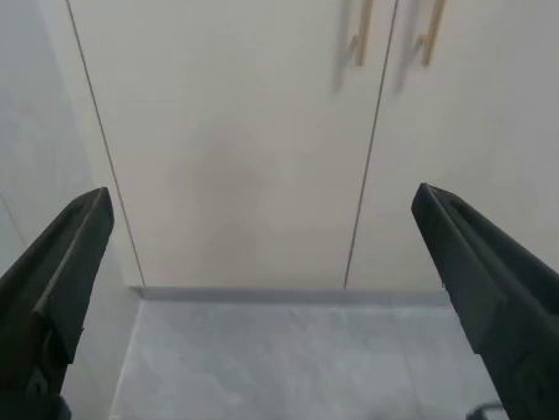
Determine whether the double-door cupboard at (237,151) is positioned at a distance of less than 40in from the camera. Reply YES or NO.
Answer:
YES
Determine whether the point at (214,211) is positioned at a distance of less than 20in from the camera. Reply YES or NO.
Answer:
NO
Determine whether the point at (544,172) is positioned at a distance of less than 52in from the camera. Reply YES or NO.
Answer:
YES
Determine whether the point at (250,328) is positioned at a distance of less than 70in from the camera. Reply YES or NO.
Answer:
YES
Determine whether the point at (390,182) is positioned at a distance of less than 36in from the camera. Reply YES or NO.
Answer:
YES
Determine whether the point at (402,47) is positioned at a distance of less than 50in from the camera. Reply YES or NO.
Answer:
YES
